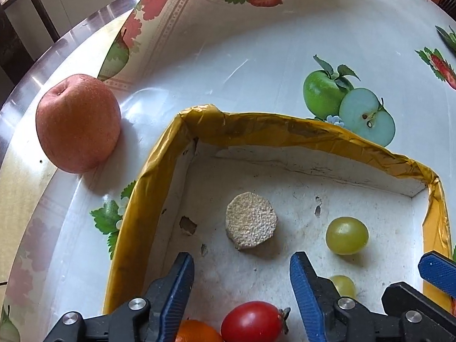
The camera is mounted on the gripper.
camera depth of the pale foam disc:
132mm
the pale foam disc breadth:
30mm
closer one (the tomato, the desk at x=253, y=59):
The tomato
the green grape at x=347, y=235 distance from the apple at x=77, y=123:
183mm
sensor-to-box distance:
107mm
